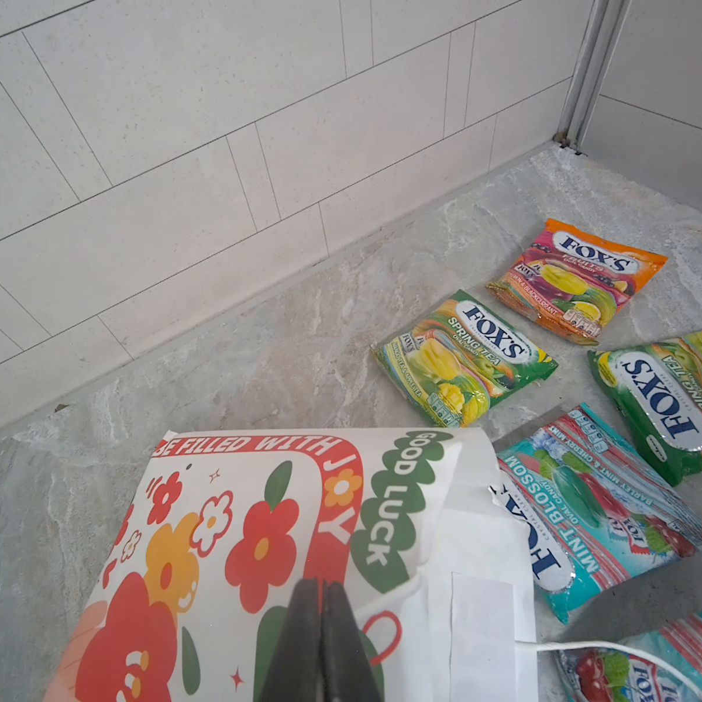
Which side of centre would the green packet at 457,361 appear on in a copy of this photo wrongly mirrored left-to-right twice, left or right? right
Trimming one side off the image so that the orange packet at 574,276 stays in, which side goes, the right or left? left
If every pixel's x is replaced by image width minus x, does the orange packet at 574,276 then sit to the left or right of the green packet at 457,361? left
